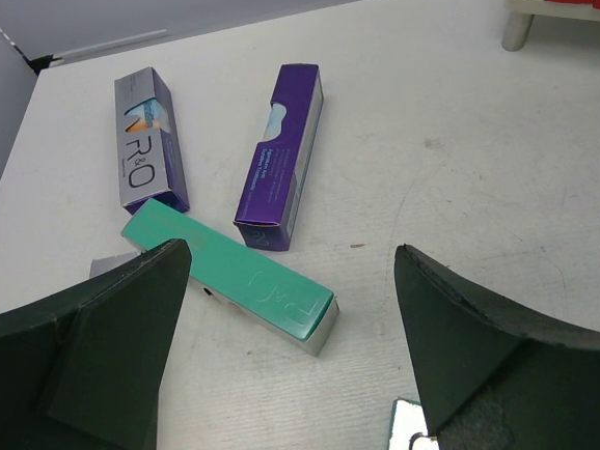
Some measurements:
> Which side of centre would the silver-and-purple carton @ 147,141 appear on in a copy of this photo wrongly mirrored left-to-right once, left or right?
right
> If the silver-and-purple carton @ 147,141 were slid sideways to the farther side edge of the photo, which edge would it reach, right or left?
right
